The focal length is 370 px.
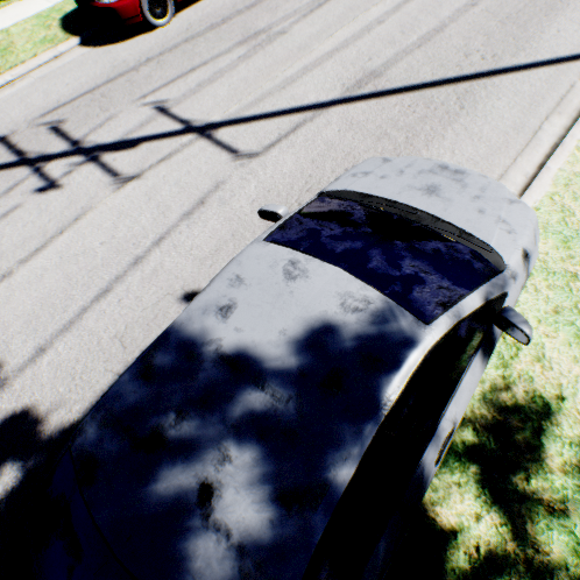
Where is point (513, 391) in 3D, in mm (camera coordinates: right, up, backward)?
(1932, -868, -3130)

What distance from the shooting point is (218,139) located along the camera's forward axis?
554 cm

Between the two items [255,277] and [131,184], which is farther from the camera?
[131,184]

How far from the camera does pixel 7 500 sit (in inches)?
143

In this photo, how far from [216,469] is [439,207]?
245 cm

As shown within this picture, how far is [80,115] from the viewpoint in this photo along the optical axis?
21.0 feet

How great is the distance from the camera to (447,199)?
3.00 m

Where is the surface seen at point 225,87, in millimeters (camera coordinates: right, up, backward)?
(-1072, 3442, -6167)

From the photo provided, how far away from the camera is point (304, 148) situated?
5.14 m

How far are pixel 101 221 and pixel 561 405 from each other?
549 cm

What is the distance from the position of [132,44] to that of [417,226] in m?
7.61

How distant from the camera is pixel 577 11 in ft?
18.9

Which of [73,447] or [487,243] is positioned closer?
[73,447]

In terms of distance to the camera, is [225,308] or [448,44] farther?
[448,44]

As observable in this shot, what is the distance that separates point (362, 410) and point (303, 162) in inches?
157

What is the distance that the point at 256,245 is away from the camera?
255 centimetres

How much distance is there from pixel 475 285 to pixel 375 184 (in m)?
1.37

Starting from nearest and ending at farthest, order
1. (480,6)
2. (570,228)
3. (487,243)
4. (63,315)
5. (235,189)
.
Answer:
(487,243), (570,228), (63,315), (235,189), (480,6)

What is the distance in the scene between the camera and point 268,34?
6.83m

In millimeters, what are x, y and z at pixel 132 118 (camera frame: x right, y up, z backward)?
(-2549, 2834, -6131)

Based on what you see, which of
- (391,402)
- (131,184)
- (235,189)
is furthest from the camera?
(131,184)

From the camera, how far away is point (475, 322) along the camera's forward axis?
2.26 meters

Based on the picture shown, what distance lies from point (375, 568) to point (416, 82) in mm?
6063
